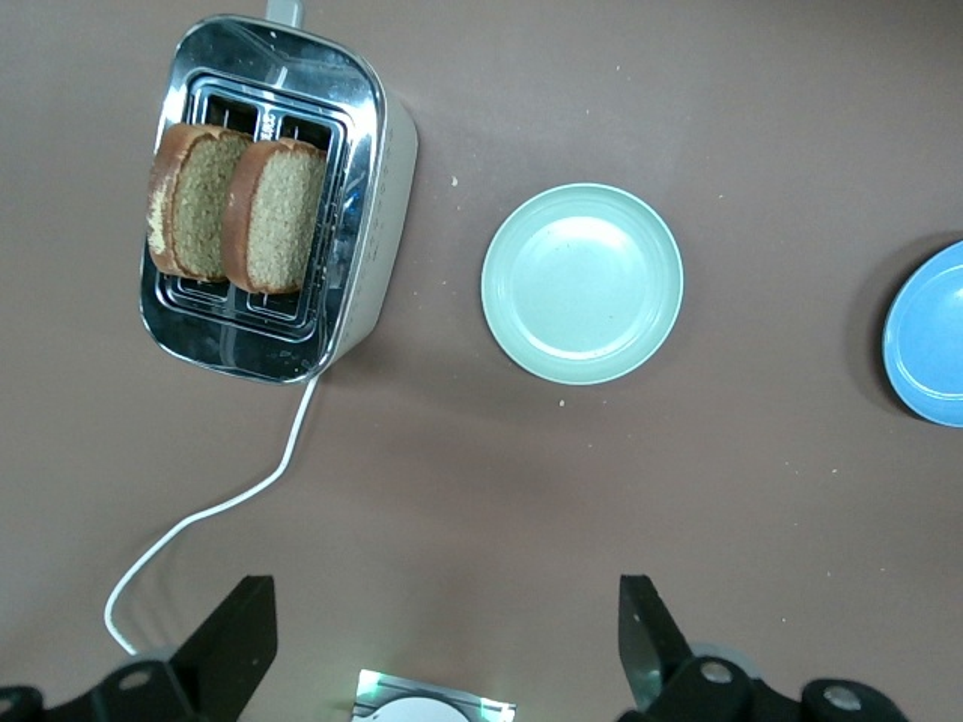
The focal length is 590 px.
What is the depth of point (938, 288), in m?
0.580
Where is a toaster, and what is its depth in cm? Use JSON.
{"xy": [262, 78], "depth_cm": 38.7}
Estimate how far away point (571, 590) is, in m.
0.676
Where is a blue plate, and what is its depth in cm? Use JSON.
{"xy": [924, 324], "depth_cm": 58.9}
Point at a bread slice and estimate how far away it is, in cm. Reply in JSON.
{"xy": [196, 158], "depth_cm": 37.1}
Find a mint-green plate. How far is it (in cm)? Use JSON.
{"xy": [583, 263], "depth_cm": 58.6}
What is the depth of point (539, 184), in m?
0.575
